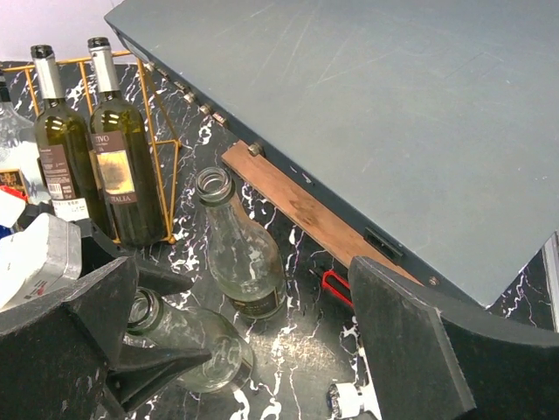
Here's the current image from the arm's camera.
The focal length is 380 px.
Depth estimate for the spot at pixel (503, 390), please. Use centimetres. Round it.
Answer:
6 cm.
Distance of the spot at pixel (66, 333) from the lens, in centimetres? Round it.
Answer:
Close to 9 cm.
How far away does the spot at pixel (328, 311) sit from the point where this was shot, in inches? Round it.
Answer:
Approximately 21 in.
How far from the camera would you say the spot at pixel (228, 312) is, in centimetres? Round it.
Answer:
Close to 54 cm.
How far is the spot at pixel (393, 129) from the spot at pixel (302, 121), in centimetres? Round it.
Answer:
It comes to 7 cm.
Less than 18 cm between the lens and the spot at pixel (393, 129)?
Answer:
no
